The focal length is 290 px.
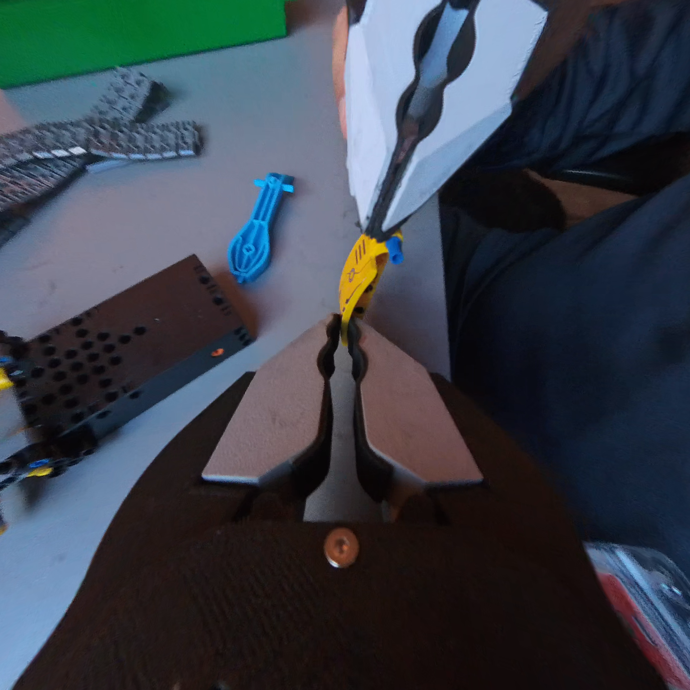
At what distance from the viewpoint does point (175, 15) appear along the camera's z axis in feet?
0.825

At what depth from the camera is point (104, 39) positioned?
249 mm

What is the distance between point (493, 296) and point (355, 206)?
0.126 m

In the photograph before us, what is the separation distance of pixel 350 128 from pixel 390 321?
10.3 cm

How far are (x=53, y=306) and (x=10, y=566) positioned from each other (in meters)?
0.139

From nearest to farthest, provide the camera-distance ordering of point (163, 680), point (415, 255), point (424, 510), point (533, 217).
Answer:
point (163, 680) < point (424, 510) < point (415, 255) < point (533, 217)

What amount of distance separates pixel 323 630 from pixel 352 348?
3.65 inches

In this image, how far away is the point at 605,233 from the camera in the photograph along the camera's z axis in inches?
7.28

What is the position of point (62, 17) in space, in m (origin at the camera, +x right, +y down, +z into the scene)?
(-0.226, -0.261, 0.231)

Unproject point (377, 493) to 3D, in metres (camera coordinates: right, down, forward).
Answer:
(0.008, 0.038, 0.075)

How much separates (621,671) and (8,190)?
0.351 metres

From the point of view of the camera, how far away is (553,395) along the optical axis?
16.1 centimetres

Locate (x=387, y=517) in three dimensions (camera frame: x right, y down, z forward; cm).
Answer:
(2.0, 8.2, 13.7)

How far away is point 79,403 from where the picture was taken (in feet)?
0.447

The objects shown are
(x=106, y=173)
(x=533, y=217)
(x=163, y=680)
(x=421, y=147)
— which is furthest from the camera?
(x=533, y=217)

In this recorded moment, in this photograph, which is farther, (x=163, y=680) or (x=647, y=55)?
(x=647, y=55)

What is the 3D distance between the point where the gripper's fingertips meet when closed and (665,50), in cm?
30.3

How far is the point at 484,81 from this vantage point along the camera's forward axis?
9.9 centimetres

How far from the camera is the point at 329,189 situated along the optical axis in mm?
219

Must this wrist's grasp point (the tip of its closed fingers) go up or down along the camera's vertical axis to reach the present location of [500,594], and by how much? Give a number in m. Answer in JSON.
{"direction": "down", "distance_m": 0.053}

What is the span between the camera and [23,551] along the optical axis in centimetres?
13.6

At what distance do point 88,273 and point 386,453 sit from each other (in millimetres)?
229

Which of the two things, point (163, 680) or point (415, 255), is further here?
point (415, 255)

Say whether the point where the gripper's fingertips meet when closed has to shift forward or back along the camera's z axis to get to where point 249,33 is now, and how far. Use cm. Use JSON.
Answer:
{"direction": "forward", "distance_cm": 12.7}

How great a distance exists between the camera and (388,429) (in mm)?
76

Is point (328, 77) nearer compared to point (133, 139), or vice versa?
point (133, 139)

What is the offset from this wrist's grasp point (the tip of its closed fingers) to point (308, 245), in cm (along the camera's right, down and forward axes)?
(-2.5, -5.4, 4.8)
